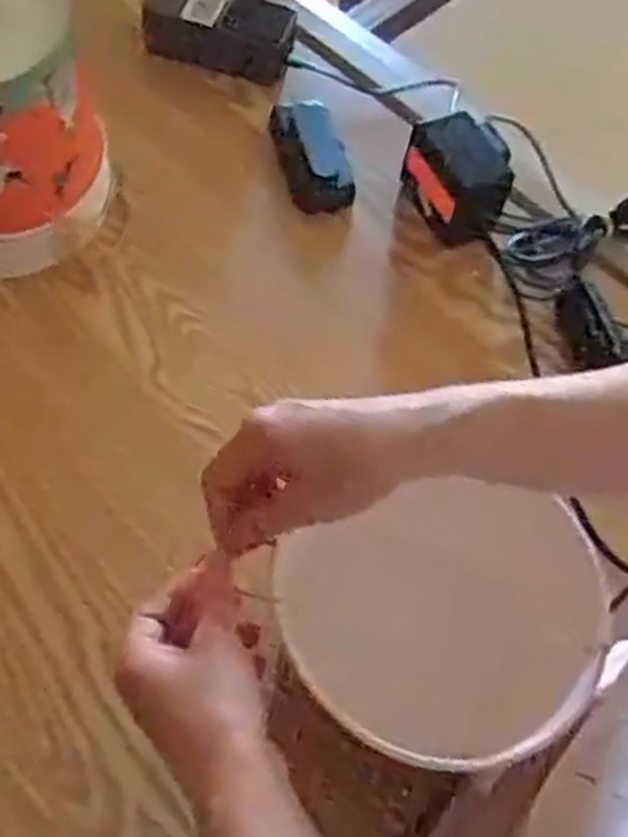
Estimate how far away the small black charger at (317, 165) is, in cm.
80.4
